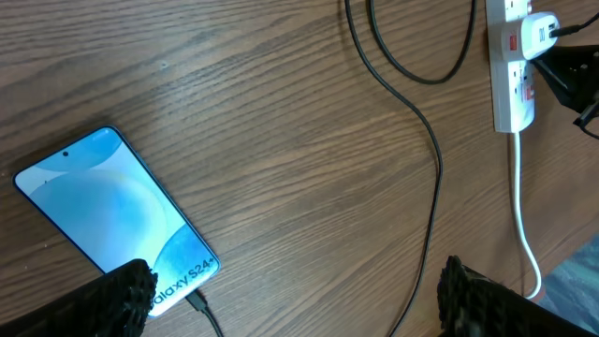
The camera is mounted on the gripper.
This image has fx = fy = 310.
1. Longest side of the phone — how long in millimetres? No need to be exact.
155 millimetres
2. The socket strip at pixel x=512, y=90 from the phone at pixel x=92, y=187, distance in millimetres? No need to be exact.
494 millimetres
